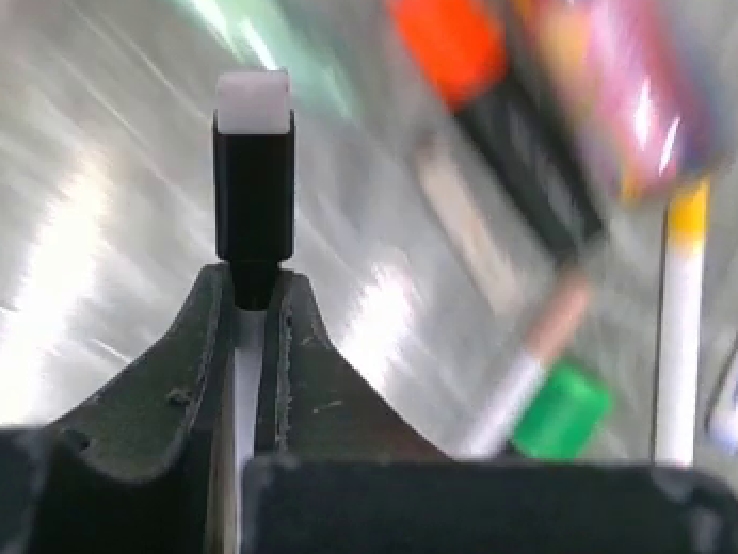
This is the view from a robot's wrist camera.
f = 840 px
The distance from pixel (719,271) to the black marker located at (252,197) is 0.23 metres.
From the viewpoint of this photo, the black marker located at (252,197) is 0.13 metres away.
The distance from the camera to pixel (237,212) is 0.13 metres.
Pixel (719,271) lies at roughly 0.31 metres from the camera.
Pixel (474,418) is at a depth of 0.30 metres.
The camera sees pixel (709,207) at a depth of 0.30 metres.
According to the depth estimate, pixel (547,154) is 0.27 metres from the camera.
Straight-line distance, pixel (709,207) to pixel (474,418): 0.11 metres.
